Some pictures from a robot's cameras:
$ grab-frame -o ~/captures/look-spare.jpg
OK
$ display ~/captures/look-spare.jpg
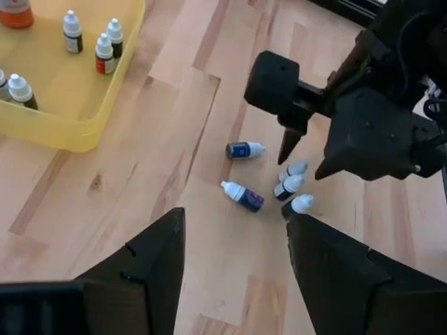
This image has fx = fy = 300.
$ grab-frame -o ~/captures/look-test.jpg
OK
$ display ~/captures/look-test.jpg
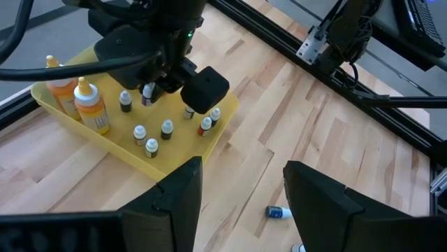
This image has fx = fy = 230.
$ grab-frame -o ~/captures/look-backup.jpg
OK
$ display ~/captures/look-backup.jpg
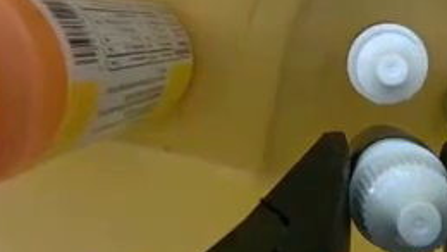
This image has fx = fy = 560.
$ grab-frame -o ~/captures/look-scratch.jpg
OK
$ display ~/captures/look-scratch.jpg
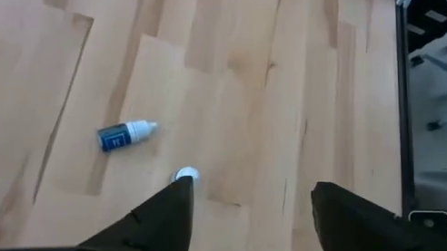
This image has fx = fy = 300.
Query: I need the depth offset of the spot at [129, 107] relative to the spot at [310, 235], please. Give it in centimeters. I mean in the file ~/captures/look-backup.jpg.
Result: 5.5 cm behind.
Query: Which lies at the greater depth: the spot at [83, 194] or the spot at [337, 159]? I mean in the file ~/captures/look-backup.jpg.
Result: Farther: the spot at [83, 194]
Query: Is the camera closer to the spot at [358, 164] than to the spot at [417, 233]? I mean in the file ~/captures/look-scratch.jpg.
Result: No.
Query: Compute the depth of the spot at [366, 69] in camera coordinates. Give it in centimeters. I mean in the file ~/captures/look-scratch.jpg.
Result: Roughly 36.9 cm.
